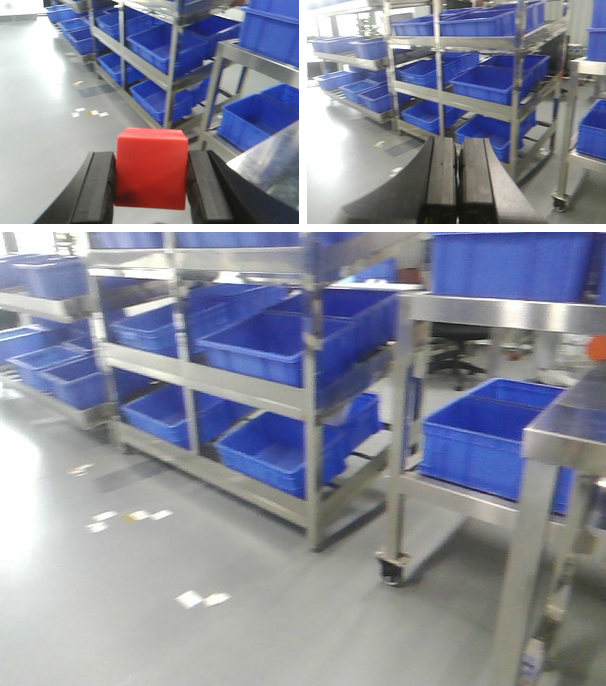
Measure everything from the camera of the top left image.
As seen in the photo, which lies farther from the camera: the steel rack near (170, 60) or the red cube near (152, 166)?

the steel rack

By how much does the camera's distance to the grey floor near (42, 93) exceed its distance to the glossy steel tabletop near (270, 163)? Round it.

about 6 feet

What distance separates the point at (207, 33) from the camera? Round it.

about 6 feet

Report the point-to-point distance between the steel rack near (170, 60) and the red cube near (152, 166). Round it.

about 4 feet

What distance is the point at (65, 126) from the camera at? Round it.

about 6 feet

Which is nearer to us in this shot, the point at (126, 131) or the point at (168, 106)?

the point at (126, 131)

What's the camera depth reading for the point at (40, 48)? Round it.

about 10 feet

dist the glossy steel tabletop near (270, 163) to the grey floor near (42, 93)? Round it.

about 7 feet

